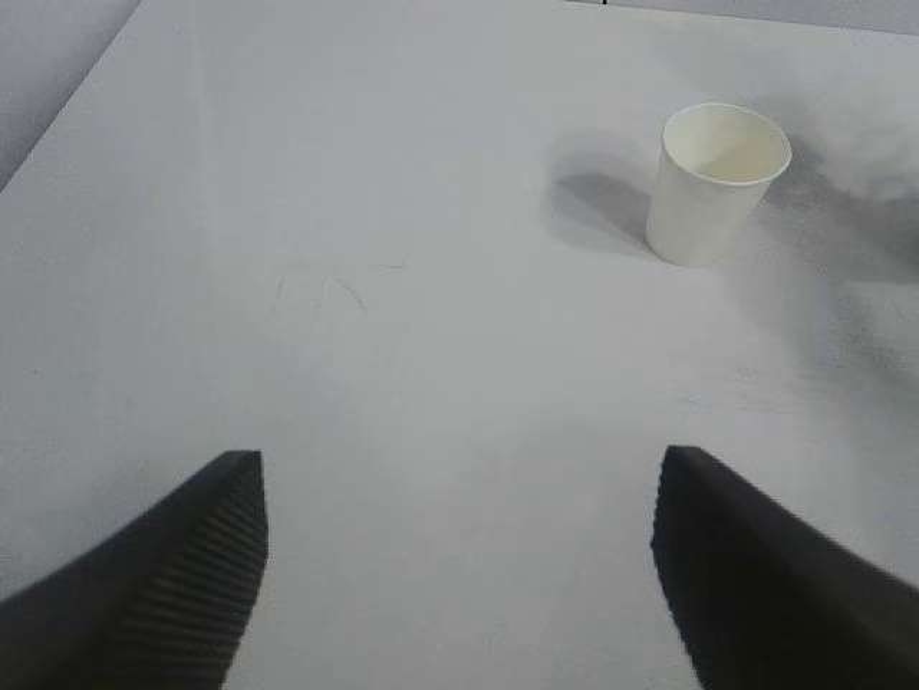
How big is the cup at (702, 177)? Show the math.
Real size ~ 9.9 cm
Edges: (651, 248), (750, 111)
Size in the image = sqrt((750 - 651)**2 + (248 - 111)**2) = 169 px
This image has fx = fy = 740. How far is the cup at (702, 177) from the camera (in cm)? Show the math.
Distance from the camera = focal length * real size / size in the image = 740 * 9.9 / 169 = 43.3 cm
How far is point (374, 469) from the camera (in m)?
0.39
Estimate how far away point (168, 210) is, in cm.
49.4
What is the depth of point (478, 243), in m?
0.48
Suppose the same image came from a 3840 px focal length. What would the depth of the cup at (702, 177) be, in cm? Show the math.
Distance from the camera = focal length * real size / size in the image = 3840 * 9.9 / 169 = 224.9 cm
